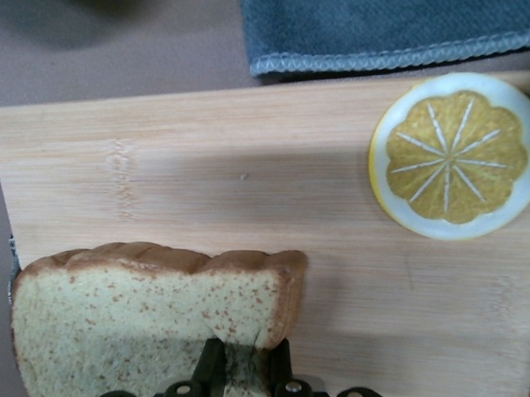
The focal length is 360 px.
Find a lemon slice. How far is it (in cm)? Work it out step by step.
Pixel: (460, 147)
Opposite edges: (458, 73), (458, 239)
Size in pixels = 239 - 73 = 166 px
Real size ≈ 5.8 cm
Depth = focal length × real size / size in pixels = 360 × 5.8 / 166 = 12.6 cm
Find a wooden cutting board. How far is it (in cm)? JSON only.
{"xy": [433, 323], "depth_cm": 14.6}
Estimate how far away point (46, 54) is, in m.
0.17
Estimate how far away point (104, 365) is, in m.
0.17
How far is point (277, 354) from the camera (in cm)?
14.2
